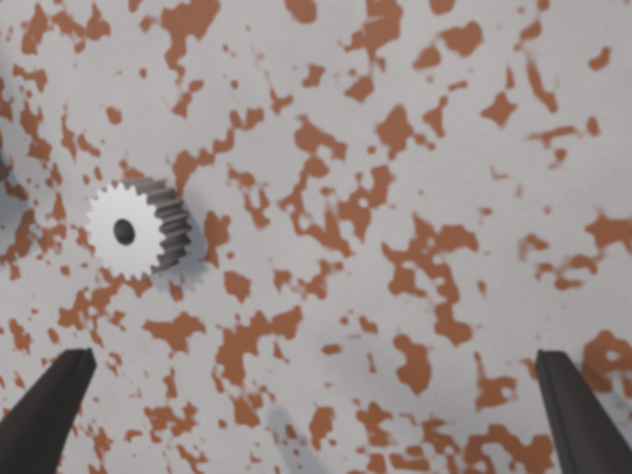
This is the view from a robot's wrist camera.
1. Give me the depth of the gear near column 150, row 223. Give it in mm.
Roughly 163 mm.
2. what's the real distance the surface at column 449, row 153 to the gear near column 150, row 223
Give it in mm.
They're about 71 mm apart.
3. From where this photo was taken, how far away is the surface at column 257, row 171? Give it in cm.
About 15.9 cm.
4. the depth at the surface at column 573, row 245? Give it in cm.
Somewhere near 13.1 cm.
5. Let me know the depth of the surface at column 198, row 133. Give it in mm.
It's 164 mm away.
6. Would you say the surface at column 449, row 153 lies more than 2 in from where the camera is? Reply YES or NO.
YES
